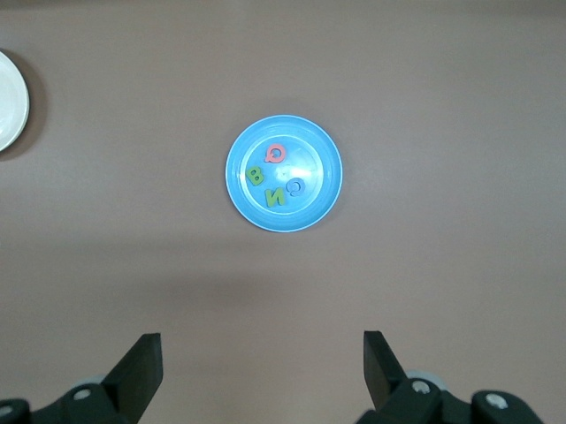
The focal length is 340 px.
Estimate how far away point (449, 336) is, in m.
0.61
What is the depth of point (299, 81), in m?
0.60
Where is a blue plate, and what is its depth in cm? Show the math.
Pixel: (322, 146)
Edge pixels: (225, 174), (342, 174)
Apparent size = 342 - 225 = 117 px
Actual size ≈ 19.7 cm
Depth = focal length × actual size / apparent size = 340 × 19.7 / 117 = 57.2 cm
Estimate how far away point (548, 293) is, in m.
0.61
